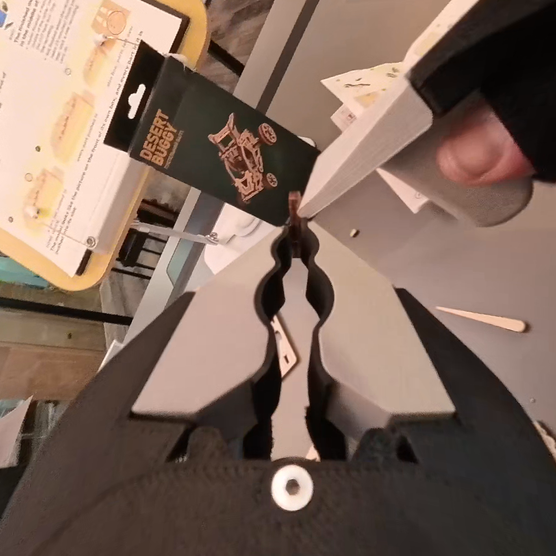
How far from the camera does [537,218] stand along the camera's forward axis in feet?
0.625

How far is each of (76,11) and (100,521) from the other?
0.444 metres

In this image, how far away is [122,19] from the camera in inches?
12.42

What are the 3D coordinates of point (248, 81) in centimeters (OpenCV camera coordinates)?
(-5.2, -37.1, 59.9)

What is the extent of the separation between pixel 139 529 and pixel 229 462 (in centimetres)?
1.4

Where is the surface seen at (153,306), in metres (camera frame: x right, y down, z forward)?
(-0.247, 0.053, 0.684)

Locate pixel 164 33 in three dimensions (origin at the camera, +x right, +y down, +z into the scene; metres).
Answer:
(-0.105, -0.232, 0.303)

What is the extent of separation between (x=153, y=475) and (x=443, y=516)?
0.043 metres

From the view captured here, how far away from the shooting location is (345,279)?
98 mm

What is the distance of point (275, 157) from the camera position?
1.068ft

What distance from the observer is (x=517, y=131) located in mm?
79

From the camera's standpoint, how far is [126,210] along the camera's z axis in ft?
1.151

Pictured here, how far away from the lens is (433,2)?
293mm

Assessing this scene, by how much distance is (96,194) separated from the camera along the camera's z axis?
1.147 ft

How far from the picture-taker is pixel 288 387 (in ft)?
1.071

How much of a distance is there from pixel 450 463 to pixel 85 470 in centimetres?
6.1
